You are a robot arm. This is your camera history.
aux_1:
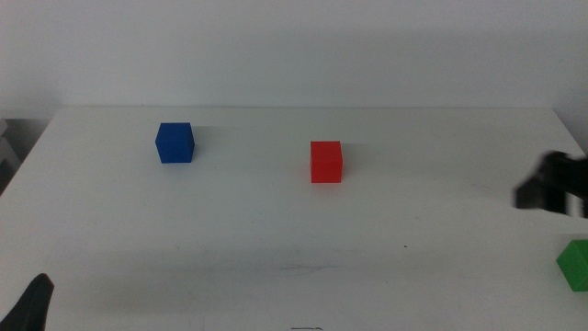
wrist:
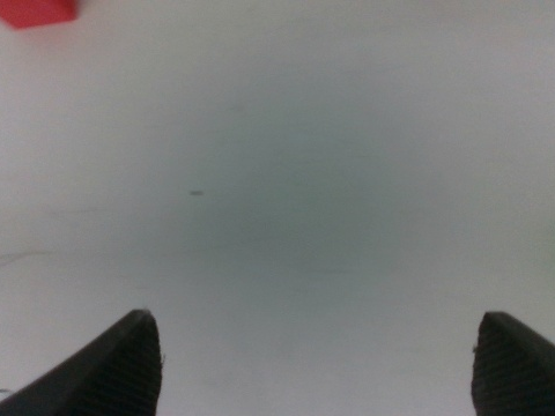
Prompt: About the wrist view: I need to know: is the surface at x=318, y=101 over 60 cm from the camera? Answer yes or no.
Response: No

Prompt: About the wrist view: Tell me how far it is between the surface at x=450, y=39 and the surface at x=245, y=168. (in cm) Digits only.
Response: 14.3

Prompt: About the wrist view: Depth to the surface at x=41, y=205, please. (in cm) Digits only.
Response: 34.7

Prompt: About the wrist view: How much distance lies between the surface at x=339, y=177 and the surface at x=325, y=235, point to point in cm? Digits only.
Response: 3.5

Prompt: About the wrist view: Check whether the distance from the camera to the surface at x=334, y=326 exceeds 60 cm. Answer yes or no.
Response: No

